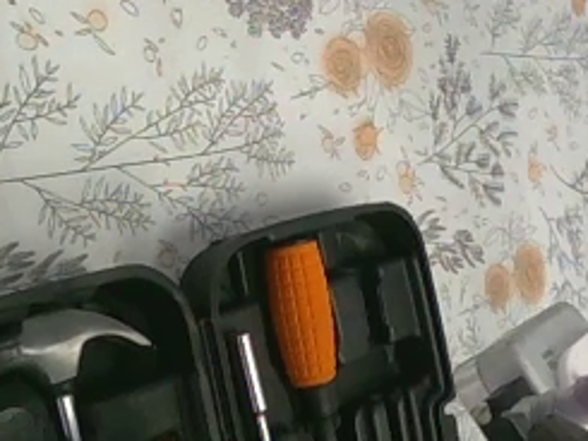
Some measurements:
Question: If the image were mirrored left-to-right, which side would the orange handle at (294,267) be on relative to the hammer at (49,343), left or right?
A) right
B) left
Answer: B) left

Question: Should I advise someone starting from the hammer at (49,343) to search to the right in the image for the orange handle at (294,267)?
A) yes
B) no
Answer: A) yes

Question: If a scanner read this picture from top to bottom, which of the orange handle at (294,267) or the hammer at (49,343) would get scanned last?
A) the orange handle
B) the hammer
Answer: B) the hammer

